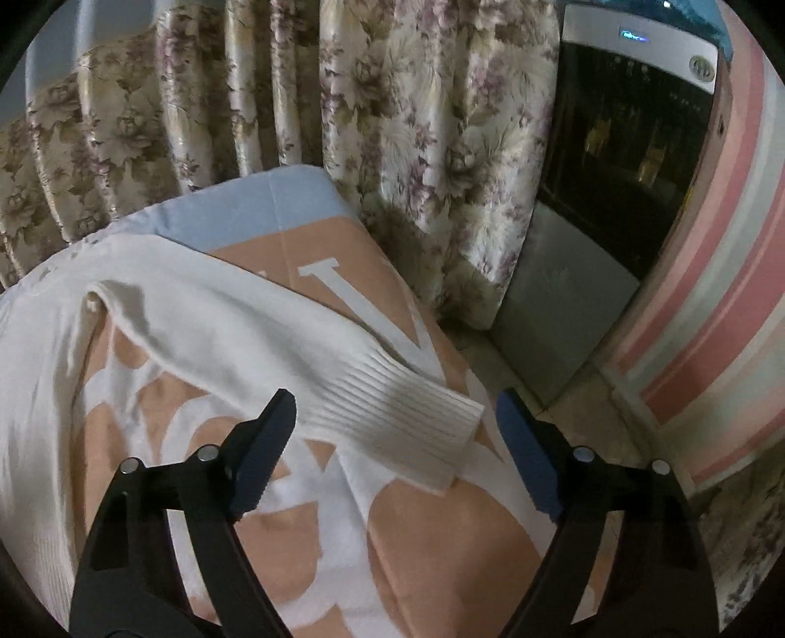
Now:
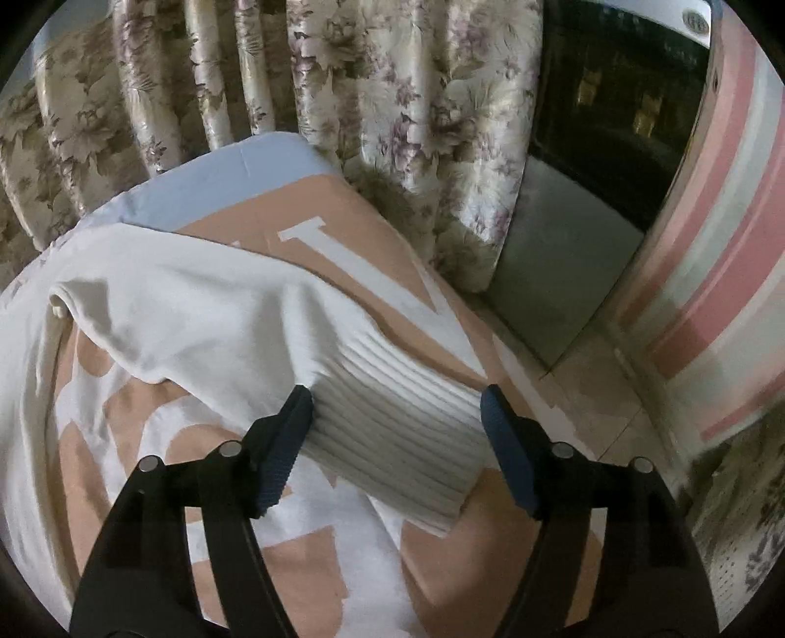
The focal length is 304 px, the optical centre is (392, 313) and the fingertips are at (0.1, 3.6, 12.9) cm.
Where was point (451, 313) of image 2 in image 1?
[432, 348]
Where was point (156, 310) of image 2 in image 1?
[188, 320]
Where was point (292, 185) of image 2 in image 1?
[312, 224]
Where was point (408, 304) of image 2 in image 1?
[398, 339]
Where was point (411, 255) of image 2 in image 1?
[408, 297]
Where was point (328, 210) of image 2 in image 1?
[342, 252]
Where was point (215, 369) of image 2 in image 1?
[240, 376]
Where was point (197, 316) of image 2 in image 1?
[226, 331]
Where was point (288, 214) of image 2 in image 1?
[307, 252]
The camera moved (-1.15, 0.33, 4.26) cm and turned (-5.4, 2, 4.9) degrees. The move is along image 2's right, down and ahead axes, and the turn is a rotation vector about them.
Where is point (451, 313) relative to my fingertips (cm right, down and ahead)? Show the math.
Match in image 1: (432, 348)
Lens distortion: small
Without the rotation = (432, 348) rotated by (5.4, -2, -4.9) degrees = (423, 316)
Shift in x = 423 − 451 = -28 px
Pixels from centre = 423 − 392 = 31 px
Depth = (focal length × move right − pixels from centre × move ahead) ÷ shift = (304 × (-1.15) − 31 × 4.26) ÷ (-28) = (-349.6 − 132.06) ÷ (-28) = -481.66 ÷ (-28) = 17.2 cm
Right of the camera = (x − centre x) × depth ÷ focal length = (451 − 392) × 17.2 ÷ 304 = 3.3 cm
Down from the camera = (y − centre y) × depth ÷ focal length = (313 − 313) × 17.2 ÷ 304 = 0.0 cm
Offset = (right, down, depth) − fingertips = (3.3, 0.0, 17.2) − (0.1, 3.6, 12.9) = (3.2, -3.6, 4.3) cm
Between the fingers? no
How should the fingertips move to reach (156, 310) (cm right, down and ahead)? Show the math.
Match in image 1: (188, 320)
Lens distortion: too large to triangulate
Depth ≈ 16.3 cm
Right of the camera ≈ -16.4 cm
Down from the camera ≈ -0.2 cm
Offset = (right, down, depth) − fingertips = (-16.4, -0.2, 16.3) − (0.1, 3.6, 12.9) = (-16.5, -3.8, 3.4) cm
Between the fingers? no
